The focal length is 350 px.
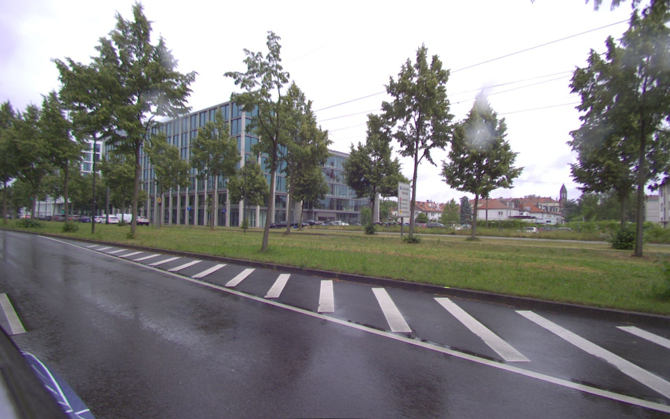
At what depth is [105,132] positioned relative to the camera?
53.6ft

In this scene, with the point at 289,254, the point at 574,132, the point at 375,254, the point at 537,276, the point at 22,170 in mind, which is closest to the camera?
the point at 537,276

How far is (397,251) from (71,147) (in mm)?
23666

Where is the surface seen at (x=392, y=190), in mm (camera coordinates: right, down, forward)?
(6600, -1863, 36617)

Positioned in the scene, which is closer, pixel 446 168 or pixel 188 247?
pixel 188 247

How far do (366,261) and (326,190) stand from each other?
3296cm

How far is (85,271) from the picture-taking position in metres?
8.75

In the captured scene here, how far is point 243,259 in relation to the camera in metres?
10.1

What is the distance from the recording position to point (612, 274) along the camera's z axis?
8.63 meters

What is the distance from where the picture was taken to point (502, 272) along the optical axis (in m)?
8.47

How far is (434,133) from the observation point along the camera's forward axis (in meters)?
20.5

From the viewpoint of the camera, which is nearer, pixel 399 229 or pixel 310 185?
pixel 310 185

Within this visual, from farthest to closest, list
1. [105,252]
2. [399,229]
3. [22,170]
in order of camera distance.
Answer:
1. [399,229]
2. [22,170]
3. [105,252]

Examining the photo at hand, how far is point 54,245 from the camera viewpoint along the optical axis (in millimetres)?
15168

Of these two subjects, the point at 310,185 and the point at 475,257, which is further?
the point at 310,185

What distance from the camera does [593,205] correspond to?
211 feet

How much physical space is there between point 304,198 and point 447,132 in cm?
2192

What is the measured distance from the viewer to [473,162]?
97.7ft

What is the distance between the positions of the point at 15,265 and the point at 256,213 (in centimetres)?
6069

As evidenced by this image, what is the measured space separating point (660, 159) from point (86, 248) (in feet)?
107

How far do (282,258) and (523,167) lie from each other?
24.9 metres

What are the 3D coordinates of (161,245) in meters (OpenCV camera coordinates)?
(-6.54, 1.42, 13.49)

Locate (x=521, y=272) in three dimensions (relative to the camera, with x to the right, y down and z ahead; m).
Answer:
(4.53, 1.49, 8.24)
